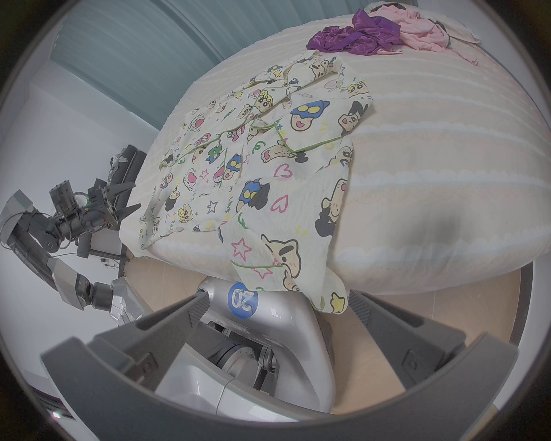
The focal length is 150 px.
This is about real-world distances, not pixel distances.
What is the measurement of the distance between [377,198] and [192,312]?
17.4 cm

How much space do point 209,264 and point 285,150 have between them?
0.196 m

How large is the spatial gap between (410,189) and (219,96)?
1.992 feet

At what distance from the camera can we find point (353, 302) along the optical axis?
3.23 inches

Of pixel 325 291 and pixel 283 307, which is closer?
pixel 325 291

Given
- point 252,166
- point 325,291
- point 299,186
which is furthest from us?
point 252,166

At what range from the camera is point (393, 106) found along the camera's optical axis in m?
0.139

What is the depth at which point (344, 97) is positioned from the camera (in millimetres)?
168

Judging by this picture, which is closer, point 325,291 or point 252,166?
point 325,291

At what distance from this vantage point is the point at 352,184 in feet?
0.461

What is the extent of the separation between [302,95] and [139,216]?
1.961ft

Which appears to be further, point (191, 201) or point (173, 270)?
point (173, 270)

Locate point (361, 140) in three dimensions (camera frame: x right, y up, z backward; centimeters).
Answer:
(10.4, 9.7, -14.9)

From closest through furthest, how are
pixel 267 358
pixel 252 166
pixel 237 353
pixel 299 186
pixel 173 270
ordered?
pixel 299 186 < pixel 252 166 < pixel 237 353 < pixel 267 358 < pixel 173 270

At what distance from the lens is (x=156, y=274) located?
3.461ft

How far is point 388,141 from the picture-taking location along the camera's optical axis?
0.439 ft

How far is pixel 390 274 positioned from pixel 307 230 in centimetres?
9.0

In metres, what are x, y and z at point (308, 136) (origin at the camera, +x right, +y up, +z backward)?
(0.041, 0.105, -0.166)

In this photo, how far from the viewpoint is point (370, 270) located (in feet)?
0.393

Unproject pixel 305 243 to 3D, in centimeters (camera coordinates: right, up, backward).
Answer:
(2.7, -1.9, -12.6)

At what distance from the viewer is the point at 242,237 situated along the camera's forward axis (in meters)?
0.172

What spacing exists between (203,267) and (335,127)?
0.905 ft

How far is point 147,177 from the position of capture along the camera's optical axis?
0.512 m
